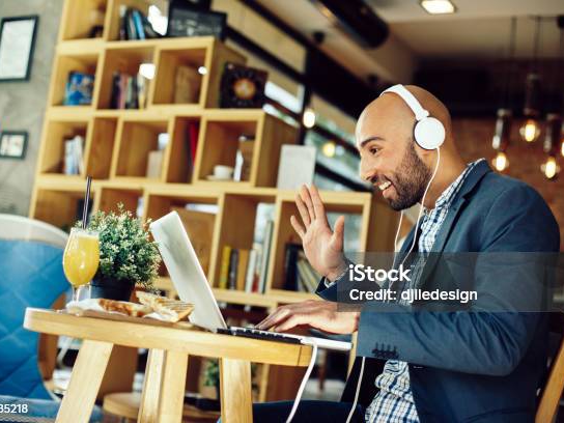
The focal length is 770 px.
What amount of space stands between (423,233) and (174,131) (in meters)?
2.58

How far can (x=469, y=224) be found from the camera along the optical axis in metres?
1.41

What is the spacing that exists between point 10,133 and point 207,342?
275cm

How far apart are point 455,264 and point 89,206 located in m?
3.04

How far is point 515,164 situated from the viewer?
833 centimetres

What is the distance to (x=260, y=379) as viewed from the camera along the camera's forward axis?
12.4ft

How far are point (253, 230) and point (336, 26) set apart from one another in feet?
7.22

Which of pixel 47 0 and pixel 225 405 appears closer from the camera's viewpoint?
pixel 225 405

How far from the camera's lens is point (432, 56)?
8.50 m

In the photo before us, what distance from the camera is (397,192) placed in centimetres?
161

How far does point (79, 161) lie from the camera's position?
13.9 feet

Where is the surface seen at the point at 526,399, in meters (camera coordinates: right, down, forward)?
(0.43, 0.33, 1.36)

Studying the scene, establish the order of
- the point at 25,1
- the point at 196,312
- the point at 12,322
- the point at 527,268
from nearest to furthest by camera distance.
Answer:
the point at 527,268
the point at 196,312
the point at 12,322
the point at 25,1

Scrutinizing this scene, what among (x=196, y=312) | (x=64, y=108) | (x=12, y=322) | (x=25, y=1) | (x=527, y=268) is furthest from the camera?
(x=64, y=108)

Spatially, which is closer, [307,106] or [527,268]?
[527,268]

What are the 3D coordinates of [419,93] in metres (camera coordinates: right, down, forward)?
(0.30, -0.25, 1.67)

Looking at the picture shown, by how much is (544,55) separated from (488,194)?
725 cm

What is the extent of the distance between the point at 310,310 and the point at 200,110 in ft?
9.00

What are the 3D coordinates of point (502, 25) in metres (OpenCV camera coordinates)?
(2.08, -1.76, 7.30)

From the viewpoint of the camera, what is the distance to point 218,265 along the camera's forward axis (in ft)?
12.6

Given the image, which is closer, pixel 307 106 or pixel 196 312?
pixel 196 312

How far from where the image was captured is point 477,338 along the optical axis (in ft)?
4.13

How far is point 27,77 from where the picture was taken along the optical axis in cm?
377
